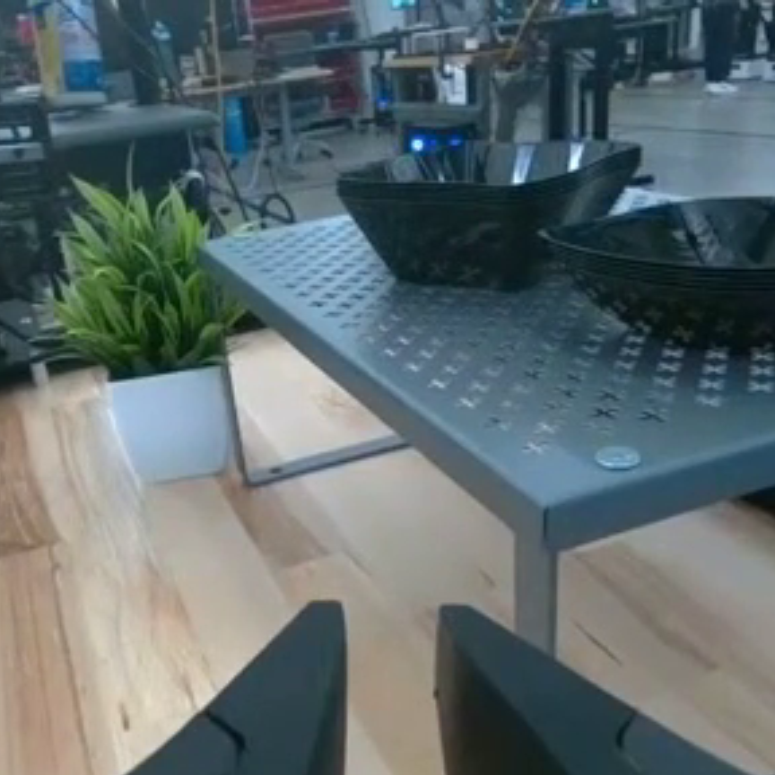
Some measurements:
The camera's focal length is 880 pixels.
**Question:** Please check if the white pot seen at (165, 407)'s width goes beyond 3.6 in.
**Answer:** no

